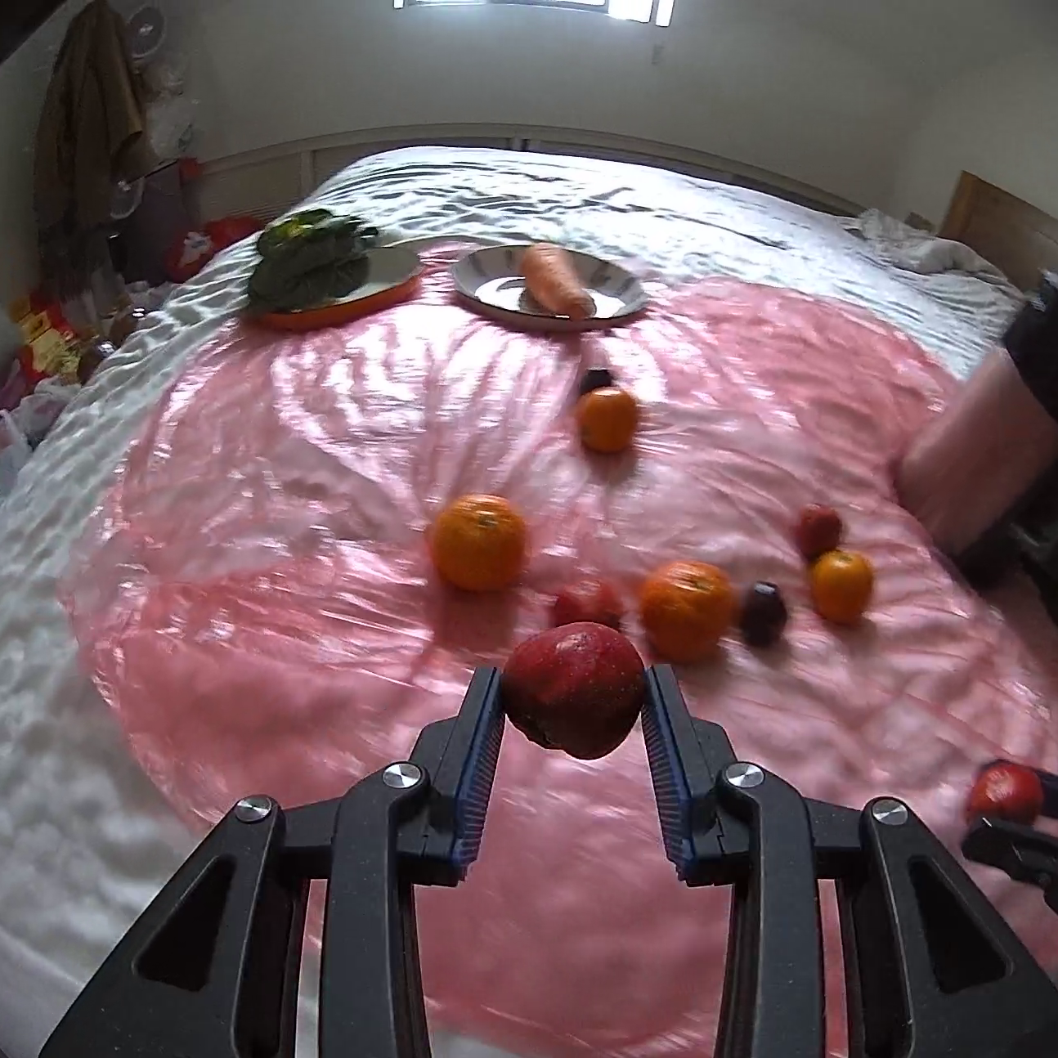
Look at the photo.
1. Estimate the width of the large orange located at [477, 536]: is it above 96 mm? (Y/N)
N
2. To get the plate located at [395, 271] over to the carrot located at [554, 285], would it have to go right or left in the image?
right
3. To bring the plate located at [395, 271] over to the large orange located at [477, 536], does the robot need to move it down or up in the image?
down
